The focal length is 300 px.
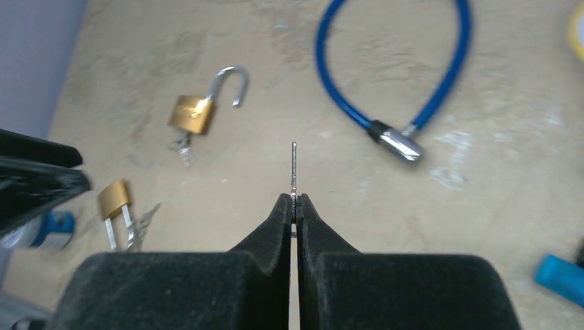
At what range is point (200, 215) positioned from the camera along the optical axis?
403mm

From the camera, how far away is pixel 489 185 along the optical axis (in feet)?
0.897

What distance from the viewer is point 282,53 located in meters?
0.409

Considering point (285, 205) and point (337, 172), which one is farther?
point (337, 172)

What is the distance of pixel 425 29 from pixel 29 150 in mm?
385

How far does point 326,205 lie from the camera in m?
0.334

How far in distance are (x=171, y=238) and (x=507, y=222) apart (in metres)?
0.396

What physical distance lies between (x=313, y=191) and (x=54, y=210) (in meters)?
0.455

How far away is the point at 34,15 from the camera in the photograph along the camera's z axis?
62.3 cm

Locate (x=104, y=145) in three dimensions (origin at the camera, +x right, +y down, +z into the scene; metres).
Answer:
(-0.345, -0.044, 0.529)

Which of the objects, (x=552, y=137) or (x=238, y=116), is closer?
(x=552, y=137)

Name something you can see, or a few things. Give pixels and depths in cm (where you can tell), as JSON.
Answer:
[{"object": "brass padlock", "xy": [193, 113], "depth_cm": 43.2}, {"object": "blue cable lock", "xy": [396, 142]}, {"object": "thin silver key", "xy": [294, 163]}]

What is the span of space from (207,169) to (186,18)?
0.288 m

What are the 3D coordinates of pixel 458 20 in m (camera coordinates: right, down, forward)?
(0.174, -0.161, 0.320)

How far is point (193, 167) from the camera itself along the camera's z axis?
429mm

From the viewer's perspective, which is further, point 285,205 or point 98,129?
point 98,129

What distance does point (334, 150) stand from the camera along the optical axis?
1.131ft

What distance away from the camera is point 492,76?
293 mm
